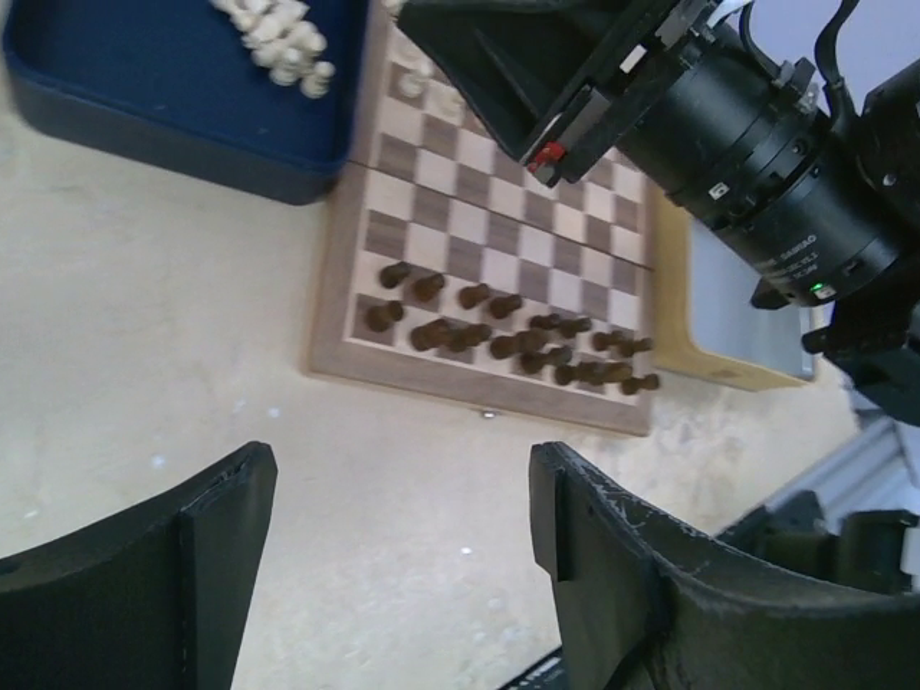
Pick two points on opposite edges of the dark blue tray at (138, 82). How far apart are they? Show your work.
Real size ≈ 19.2 cm
Edge pixels: (15, 102), (355, 102)
Size in the image = 355 - 15 = 340 px
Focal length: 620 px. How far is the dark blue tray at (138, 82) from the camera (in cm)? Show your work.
Distance from the camera = focal length × real size / size in the image = 620 × 19.2 / 340 = 35.0 cm
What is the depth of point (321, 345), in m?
0.382
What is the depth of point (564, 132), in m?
0.237
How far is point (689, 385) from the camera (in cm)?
57.2
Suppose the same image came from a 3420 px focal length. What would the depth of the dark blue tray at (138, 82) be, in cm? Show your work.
Distance from the camera = focal length × real size / size in the image = 3420 × 19.2 / 340 = 193.1 cm
